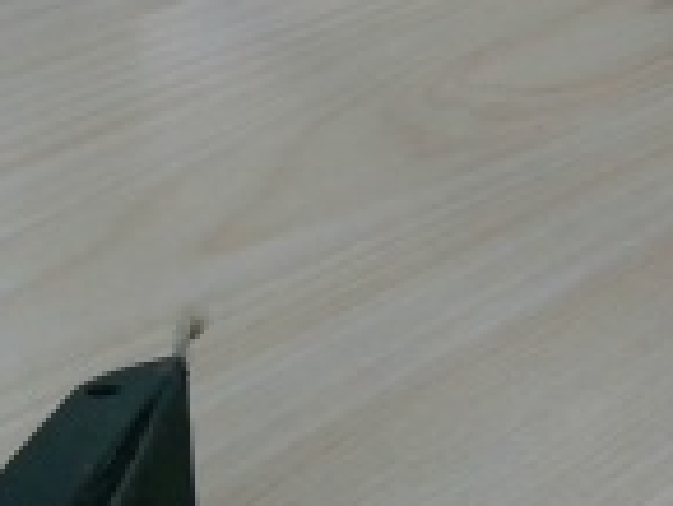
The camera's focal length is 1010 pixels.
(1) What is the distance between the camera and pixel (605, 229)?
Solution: 213 mm
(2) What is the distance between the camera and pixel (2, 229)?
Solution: 213 mm
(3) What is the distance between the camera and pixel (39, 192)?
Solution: 223 mm
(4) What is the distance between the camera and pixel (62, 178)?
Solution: 227 mm
